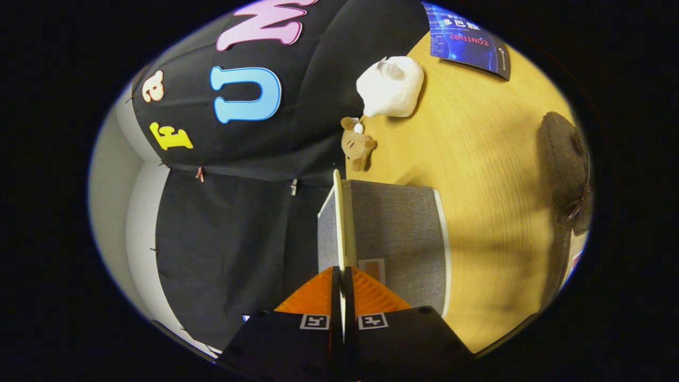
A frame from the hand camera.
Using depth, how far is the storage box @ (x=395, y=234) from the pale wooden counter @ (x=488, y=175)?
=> About 6.3 in apart.
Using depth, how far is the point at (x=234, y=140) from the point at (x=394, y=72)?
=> About 33.7 in apart.
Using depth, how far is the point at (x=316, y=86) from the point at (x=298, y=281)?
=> About 43.7 in apart.
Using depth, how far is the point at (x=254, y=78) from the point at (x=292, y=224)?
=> About 35.3 in apart.
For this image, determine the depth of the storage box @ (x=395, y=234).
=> Somewhere near 7.9 in.
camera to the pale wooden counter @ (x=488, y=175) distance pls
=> About 6.8 in.
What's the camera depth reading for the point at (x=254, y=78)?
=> It's roughly 15.9 in from the lens.
